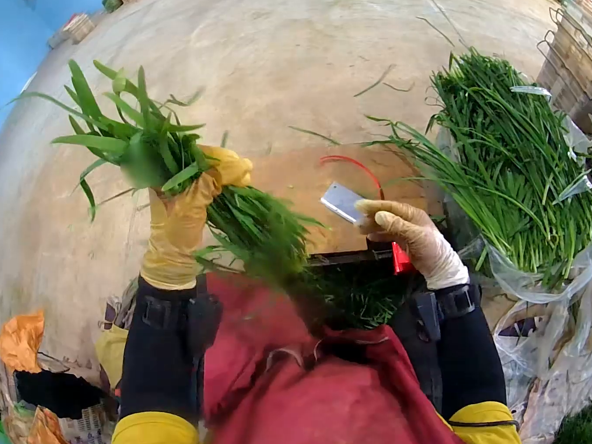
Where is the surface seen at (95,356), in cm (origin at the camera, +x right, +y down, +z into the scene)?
(-92.6, 62.3, 86.9)

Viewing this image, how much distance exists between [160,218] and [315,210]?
0.479 metres

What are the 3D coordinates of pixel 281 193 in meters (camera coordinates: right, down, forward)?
(-0.040, -0.076, 0.723)

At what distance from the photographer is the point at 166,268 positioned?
24.6cm

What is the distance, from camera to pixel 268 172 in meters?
0.767

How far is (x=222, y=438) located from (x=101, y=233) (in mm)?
1237

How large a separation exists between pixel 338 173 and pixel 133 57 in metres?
2.103

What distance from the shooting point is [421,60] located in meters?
1.166

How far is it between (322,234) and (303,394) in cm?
42.4

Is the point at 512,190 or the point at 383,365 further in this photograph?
the point at 512,190

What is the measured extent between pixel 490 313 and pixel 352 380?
86.2 cm

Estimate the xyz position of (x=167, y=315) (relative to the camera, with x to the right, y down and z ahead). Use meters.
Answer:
(-0.136, 0.100, 0.251)

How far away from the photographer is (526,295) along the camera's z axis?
39.6 cm

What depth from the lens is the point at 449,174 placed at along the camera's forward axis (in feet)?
1.641

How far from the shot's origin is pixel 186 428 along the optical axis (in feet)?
0.697

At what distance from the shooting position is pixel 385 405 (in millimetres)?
251

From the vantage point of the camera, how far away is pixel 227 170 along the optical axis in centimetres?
24.4

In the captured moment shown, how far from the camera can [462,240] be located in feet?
2.288

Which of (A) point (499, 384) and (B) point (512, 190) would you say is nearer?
(A) point (499, 384)

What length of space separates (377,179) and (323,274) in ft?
0.969
